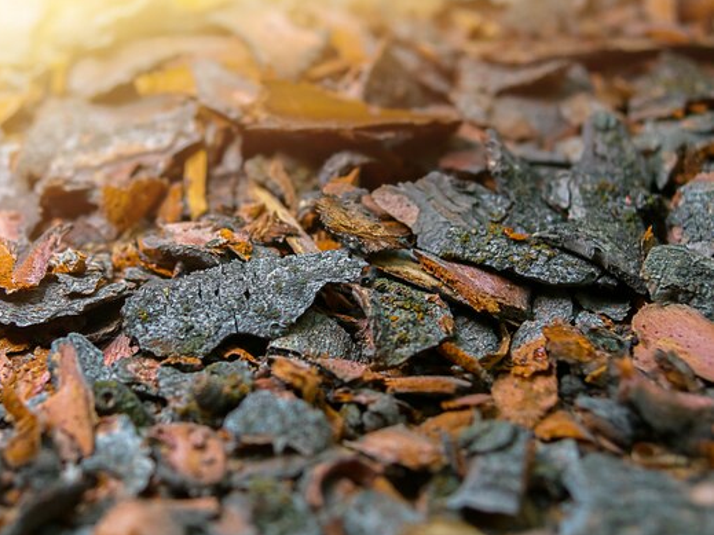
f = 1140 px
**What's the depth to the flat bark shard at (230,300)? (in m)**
~0.29 metres

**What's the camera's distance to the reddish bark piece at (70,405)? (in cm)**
~26 centimetres

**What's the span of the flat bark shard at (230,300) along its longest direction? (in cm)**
~6 centimetres

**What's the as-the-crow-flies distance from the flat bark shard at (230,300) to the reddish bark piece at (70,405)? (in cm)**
~5 centimetres

